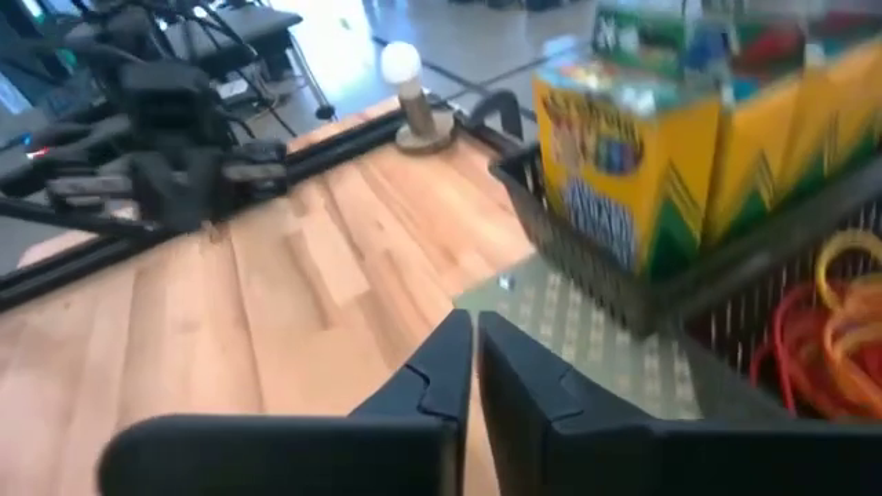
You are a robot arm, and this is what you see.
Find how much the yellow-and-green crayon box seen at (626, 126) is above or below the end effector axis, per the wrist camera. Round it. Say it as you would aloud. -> Up by four centimetres.
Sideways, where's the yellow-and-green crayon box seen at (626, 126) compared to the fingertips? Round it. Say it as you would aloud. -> Right by five centimetres.
